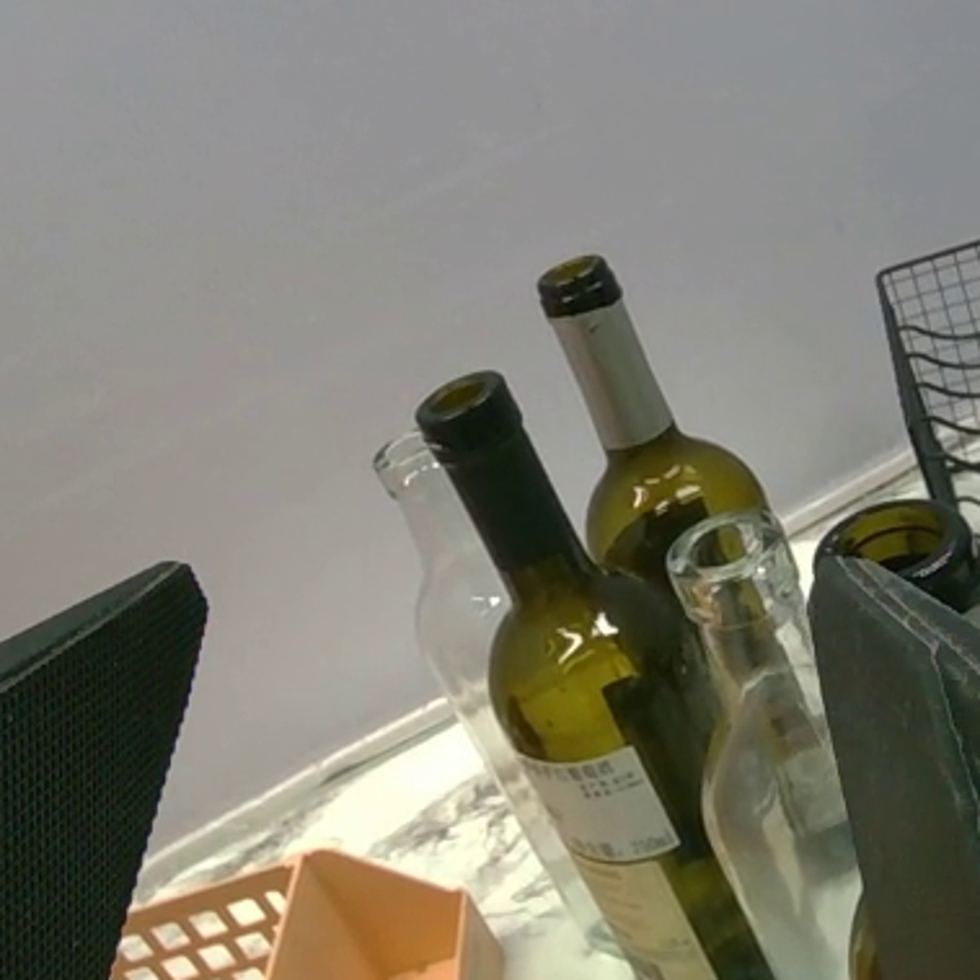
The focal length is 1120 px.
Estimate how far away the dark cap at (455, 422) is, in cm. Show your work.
Physical span ≈ 2.8 cm
Opposite edges: (424, 438), (509, 396)
Span in the image = √((509 − 424)² + (438 − 396)²) = 95 px
Distance = focal length × physical span ÷ span in the image = 1120 × 2.8 ÷ 95 = 33.0 cm
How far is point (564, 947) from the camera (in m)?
0.518
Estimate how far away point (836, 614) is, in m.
0.139
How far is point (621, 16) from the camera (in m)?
0.633
